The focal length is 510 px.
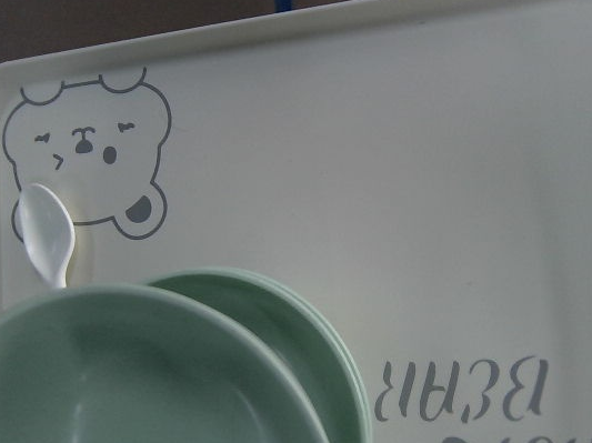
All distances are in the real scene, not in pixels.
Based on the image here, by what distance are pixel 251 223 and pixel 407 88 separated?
0.107m

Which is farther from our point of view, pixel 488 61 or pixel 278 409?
pixel 488 61

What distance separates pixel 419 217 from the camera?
25.7cm

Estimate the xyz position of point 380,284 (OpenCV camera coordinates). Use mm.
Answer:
(43, 32, 259)

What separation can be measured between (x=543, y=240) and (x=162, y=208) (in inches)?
7.79

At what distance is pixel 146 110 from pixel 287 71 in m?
0.084

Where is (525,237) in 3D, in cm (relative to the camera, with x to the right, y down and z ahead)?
(11.0, 0.7, 24.6)

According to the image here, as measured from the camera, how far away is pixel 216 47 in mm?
287

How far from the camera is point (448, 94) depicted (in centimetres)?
25.9

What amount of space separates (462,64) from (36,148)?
247 mm

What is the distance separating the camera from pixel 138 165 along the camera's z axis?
0.962 ft

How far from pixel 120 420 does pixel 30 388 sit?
0.109ft

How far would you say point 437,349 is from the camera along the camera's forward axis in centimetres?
25.1

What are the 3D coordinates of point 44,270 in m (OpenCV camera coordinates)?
(-0.143, 0.028, 0.291)

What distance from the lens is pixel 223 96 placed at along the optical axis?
28.5 cm

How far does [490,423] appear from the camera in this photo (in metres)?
0.243

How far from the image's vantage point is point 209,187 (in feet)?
0.928

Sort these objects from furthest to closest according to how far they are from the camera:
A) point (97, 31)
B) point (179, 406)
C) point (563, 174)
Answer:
point (97, 31) → point (563, 174) → point (179, 406)

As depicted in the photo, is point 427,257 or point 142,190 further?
point 142,190

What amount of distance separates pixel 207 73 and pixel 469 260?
17.2 centimetres

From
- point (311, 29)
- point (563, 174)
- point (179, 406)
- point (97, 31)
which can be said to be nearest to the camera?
point (179, 406)

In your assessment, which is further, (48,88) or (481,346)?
(48,88)

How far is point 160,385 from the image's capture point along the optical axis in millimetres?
187
